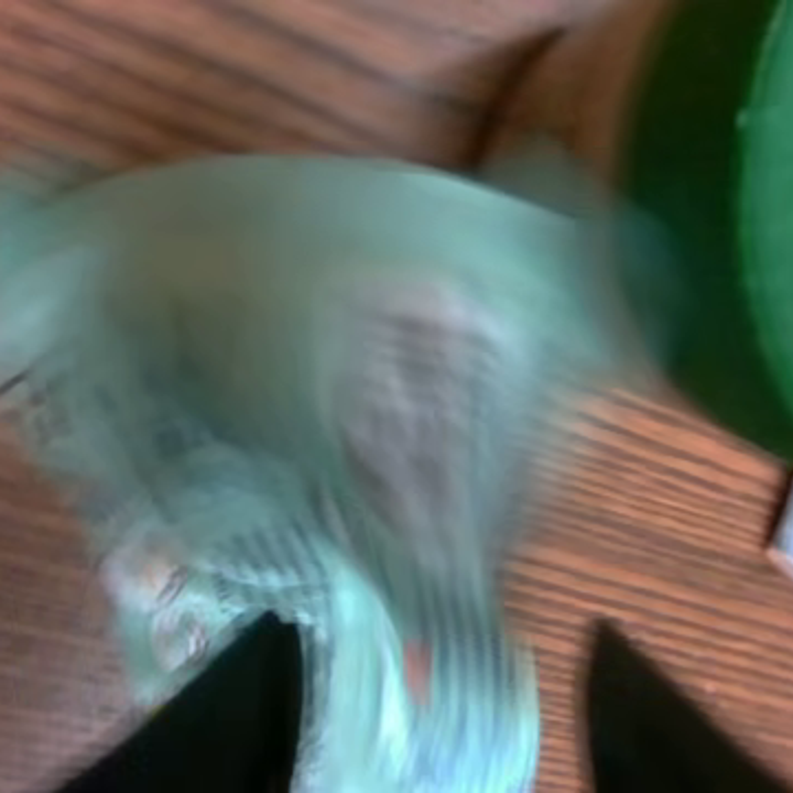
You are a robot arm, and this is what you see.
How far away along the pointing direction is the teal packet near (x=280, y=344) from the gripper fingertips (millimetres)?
43
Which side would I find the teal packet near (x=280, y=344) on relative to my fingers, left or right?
left
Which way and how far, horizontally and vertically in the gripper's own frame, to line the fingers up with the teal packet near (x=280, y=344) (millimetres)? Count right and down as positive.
-26, -27
